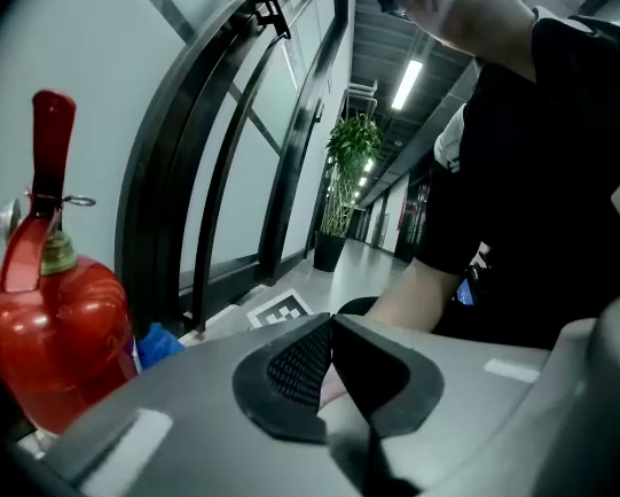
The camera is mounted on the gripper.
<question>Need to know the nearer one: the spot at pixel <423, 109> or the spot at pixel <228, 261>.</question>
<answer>The spot at pixel <228, 261>.</answer>
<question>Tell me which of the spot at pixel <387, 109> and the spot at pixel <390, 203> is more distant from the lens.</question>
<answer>The spot at pixel <390, 203>.</answer>
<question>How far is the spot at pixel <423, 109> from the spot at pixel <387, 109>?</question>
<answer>0.80 m.</answer>
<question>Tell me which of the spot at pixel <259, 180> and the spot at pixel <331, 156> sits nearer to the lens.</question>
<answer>The spot at pixel <259, 180>.</answer>
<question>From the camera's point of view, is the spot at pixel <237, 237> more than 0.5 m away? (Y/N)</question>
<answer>Y.</answer>
